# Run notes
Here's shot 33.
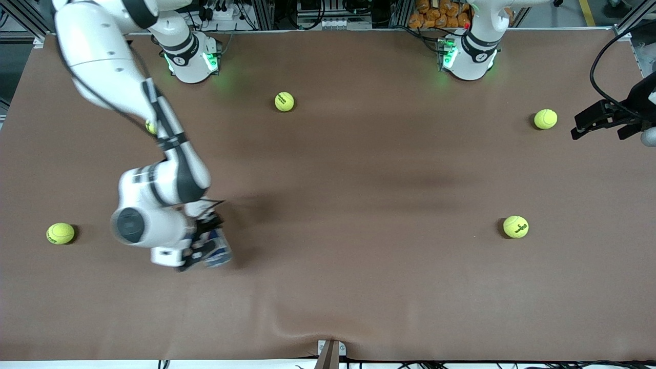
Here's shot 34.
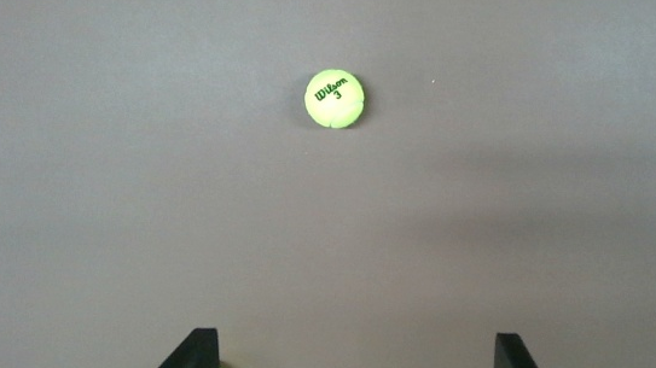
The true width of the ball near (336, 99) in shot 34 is seven centimetres.
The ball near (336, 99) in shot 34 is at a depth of fifty-three centimetres.
